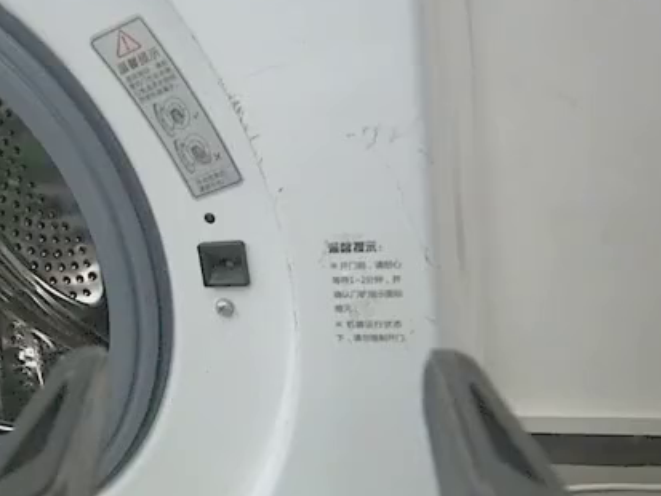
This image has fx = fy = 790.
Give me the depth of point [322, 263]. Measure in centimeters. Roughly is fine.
About 33 centimeters

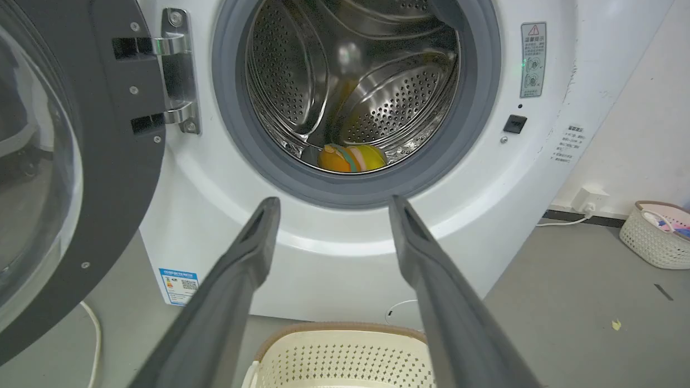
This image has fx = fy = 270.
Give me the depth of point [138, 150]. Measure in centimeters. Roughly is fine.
About 28 centimeters

